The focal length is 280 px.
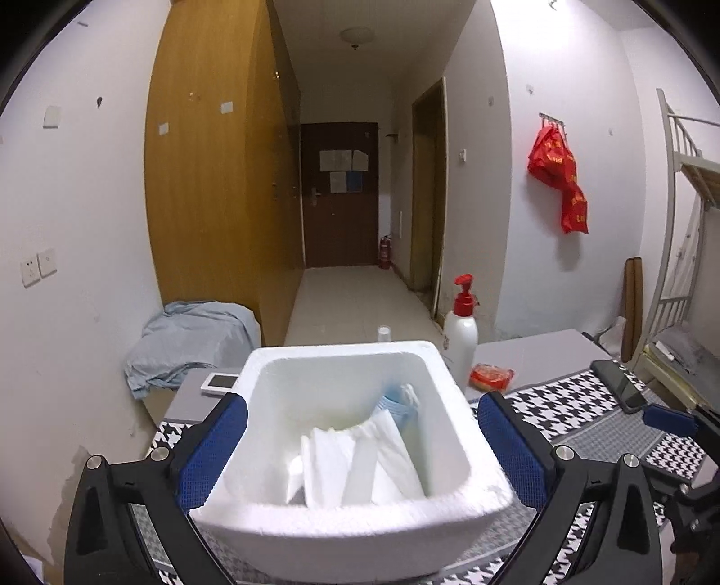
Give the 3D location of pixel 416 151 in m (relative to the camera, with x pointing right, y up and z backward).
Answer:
(0.539, 1.595, -2.375)

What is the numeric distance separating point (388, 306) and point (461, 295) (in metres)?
2.296

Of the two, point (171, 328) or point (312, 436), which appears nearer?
point (312, 436)

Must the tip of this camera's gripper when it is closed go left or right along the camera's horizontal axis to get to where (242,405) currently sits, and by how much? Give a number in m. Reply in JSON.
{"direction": "left", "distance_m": 0.050}

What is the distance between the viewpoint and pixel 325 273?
3.610 m

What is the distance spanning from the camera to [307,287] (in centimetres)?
312.6

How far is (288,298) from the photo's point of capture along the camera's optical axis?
7.713 feet

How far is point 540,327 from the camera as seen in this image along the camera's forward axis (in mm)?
1498

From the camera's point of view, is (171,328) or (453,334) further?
(171,328)

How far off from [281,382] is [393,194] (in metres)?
3.525

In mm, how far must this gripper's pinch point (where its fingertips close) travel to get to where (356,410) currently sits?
149

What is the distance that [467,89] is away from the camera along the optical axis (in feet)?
4.125

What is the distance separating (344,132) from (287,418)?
384.6cm

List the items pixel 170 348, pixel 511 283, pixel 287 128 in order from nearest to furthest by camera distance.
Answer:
pixel 170 348
pixel 511 283
pixel 287 128

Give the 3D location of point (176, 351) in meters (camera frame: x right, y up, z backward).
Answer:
(-0.761, -0.157, -0.946)

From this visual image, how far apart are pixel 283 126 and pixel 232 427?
8.350 feet

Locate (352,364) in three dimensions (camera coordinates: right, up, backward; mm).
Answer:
(-9, -46, -247)

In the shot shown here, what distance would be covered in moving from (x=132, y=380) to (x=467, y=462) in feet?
4.105

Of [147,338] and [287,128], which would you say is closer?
[147,338]

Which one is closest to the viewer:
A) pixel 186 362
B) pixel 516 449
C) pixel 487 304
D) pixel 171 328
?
pixel 516 449

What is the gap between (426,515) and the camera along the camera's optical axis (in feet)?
0.347

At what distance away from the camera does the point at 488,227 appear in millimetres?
1415

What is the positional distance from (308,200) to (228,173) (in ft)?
8.495

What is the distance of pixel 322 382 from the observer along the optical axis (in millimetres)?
251

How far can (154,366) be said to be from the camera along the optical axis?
0.870 m

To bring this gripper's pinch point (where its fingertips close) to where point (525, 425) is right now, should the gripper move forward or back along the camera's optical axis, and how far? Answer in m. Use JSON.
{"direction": "back", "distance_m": 0.052}

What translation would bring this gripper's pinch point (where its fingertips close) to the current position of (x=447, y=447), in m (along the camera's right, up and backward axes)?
(0.058, -0.057, -0.036)
